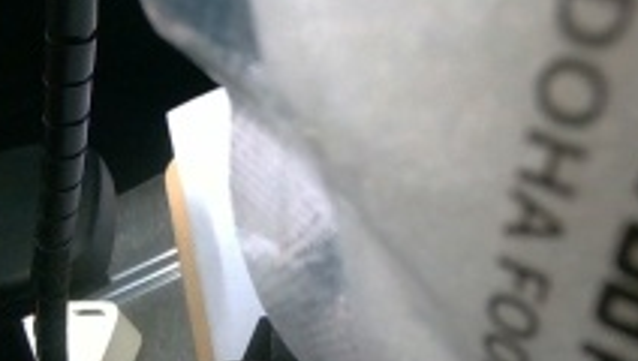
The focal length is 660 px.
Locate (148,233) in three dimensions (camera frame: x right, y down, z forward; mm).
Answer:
(-360, 117, 1456)

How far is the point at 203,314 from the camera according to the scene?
0.286 meters

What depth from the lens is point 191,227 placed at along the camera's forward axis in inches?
12.94

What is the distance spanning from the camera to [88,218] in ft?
0.858

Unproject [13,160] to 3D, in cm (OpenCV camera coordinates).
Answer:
(-12.6, -0.7, 29.2)

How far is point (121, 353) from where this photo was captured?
1.203 m

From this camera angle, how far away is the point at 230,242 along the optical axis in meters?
0.310

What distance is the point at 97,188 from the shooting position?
274 millimetres

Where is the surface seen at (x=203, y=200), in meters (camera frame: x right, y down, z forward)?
(-0.057, 0.011, 0.338)

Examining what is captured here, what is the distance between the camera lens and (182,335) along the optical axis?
1.242 m

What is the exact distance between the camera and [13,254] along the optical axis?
247 mm

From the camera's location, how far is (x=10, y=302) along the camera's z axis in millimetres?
242
